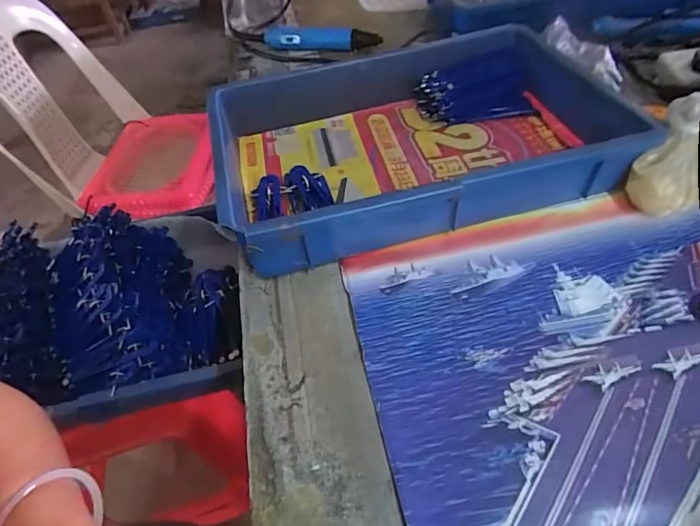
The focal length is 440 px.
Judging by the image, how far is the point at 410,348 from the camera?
0.369m

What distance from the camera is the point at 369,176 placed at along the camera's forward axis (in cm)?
51.7

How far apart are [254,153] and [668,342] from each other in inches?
19.14

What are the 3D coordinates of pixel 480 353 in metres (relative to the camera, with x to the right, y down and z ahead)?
(0.108, 0.074, 0.361)

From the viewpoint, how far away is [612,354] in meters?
0.350

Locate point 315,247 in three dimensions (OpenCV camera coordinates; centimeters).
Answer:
(-3.2, -1.4, 40.6)

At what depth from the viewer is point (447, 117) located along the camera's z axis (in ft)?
1.862

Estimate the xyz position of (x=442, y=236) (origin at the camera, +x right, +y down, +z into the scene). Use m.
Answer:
(0.095, -0.028, 0.448)

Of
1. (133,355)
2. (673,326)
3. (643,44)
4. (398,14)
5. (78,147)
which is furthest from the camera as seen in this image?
(78,147)

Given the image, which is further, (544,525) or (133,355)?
(133,355)

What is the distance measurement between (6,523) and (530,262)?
1.365ft

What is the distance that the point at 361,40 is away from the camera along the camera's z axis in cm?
75.5

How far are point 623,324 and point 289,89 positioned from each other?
0.466 m

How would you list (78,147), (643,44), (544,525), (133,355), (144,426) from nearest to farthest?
1. (544,525)
2. (133,355)
3. (144,426)
4. (643,44)
5. (78,147)

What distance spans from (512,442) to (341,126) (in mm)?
439

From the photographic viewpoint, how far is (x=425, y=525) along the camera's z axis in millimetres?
281

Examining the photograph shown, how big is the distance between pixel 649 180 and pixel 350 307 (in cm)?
31.2

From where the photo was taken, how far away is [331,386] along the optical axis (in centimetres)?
35.3

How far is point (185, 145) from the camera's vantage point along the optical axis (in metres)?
1.057

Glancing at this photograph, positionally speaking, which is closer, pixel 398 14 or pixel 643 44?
pixel 643 44

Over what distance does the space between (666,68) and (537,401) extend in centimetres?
51.2

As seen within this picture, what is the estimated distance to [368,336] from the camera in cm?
37.7

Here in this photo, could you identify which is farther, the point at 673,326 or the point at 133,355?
the point at 133,355
